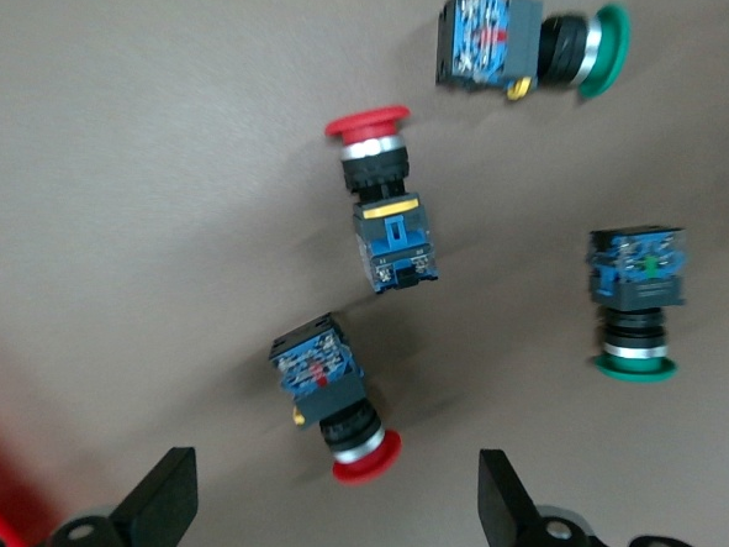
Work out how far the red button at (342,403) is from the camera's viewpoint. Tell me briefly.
Roughly 22.4 cm from the viewpoint.
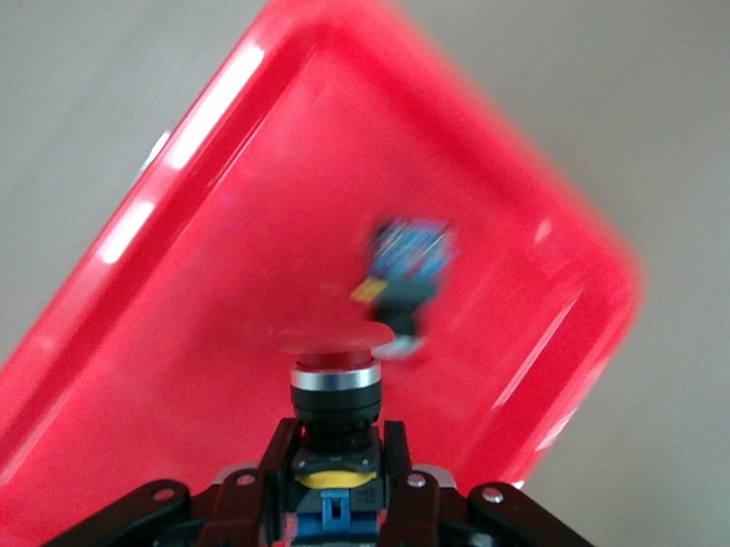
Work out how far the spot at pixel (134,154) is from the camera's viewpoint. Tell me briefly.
Roughly 20.0 cm from the viewpoint.
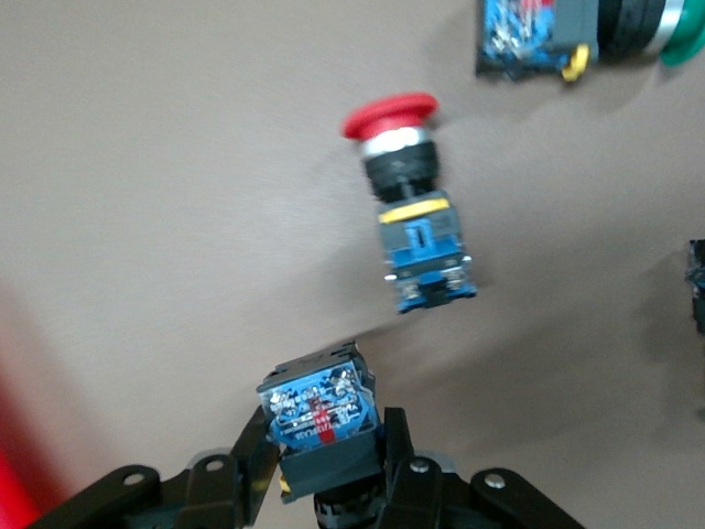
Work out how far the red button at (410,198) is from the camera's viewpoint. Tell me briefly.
Roughly 15.0 cm from the viewpoint.
